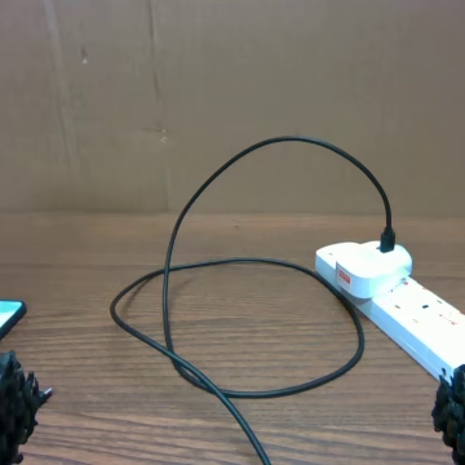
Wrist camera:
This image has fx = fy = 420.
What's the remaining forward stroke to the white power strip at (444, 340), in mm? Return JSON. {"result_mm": 196}
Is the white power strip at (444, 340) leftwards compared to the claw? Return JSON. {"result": false}
